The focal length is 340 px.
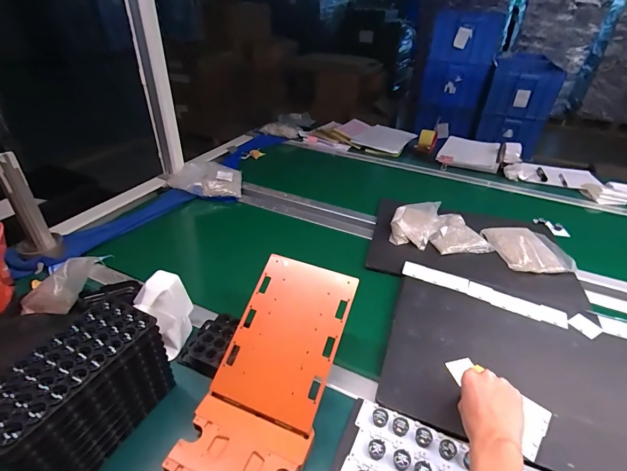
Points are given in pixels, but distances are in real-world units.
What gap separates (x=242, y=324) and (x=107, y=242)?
526 millimetres

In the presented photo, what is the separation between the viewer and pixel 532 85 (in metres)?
2.05

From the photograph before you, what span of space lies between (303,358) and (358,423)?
0.13 m

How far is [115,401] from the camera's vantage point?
1.469ft

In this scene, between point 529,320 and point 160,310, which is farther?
point 529,320

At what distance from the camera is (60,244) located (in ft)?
2.60

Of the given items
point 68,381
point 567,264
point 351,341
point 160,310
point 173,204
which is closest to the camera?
point 68,381

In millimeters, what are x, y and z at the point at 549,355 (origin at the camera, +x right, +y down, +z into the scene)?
(431, 218, 620)

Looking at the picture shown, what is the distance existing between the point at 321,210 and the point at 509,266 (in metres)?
0.51

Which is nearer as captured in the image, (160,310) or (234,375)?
(234,375)

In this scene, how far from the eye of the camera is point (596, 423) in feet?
1.71

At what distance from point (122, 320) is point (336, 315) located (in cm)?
30.5

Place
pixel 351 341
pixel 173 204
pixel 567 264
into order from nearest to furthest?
pixel 351 341
pixel 567 264
pixel 173 204

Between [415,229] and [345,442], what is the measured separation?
54.4 cm

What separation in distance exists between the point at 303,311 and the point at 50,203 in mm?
1251

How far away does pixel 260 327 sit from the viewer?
0.54 m

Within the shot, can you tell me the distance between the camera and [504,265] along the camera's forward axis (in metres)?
0.82

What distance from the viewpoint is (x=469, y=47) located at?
2030mm

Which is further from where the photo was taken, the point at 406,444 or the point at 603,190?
the point at 603,190

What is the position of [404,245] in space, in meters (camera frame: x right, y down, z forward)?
(0.234, 0.027, 0.874)

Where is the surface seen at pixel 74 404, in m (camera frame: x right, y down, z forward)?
(-0.273, 0.193, 0.389)

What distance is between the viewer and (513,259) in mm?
826

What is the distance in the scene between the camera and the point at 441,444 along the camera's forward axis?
485 mm
